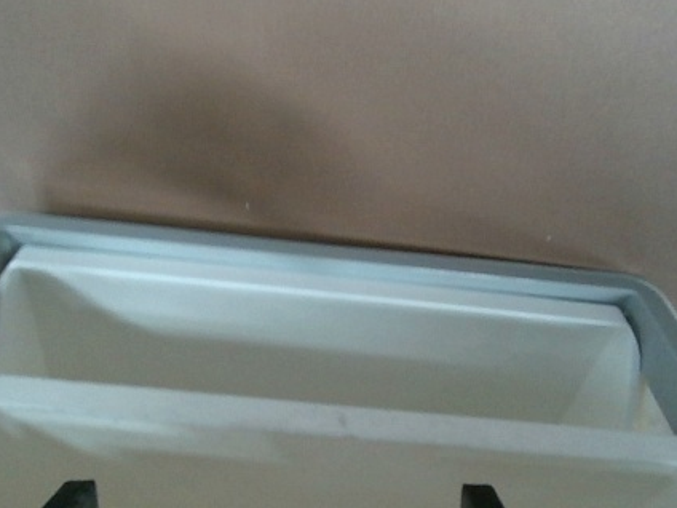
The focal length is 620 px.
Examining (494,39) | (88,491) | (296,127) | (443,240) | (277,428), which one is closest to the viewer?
(88,491)

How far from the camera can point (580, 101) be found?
224 mm

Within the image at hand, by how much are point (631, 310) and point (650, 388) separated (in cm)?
3.5

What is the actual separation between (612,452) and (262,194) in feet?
0.518

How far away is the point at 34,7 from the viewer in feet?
0.686

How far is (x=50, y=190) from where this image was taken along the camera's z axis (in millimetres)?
252

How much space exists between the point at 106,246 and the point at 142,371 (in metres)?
0.060

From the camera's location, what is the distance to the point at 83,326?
0.833 feet

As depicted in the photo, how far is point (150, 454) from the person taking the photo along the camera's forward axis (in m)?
0.194

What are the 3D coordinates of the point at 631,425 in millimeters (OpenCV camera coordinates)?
(119, 70, 251)

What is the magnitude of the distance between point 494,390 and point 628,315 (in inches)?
2.55

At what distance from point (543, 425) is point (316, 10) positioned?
157 millimetres

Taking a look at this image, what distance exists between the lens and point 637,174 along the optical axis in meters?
0.241

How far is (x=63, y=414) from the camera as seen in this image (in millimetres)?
187

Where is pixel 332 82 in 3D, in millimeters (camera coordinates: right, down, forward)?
(-2, -61, 223)

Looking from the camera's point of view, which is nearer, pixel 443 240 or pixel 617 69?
pixel 617 69

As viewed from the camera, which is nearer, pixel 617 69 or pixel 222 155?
pixel 617 69

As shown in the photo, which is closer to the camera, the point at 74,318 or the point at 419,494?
the point at 419,494

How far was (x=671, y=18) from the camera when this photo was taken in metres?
0.207

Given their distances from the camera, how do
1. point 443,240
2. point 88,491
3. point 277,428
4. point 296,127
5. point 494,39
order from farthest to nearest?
point 443,240, point 296,127, point 494,39, point 277,428, point 88,491

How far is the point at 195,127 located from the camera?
0.234m

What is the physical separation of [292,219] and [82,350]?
10.7 centimetres

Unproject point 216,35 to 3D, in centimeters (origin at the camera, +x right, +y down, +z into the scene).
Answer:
(-4.2, -7.4, 21.4)
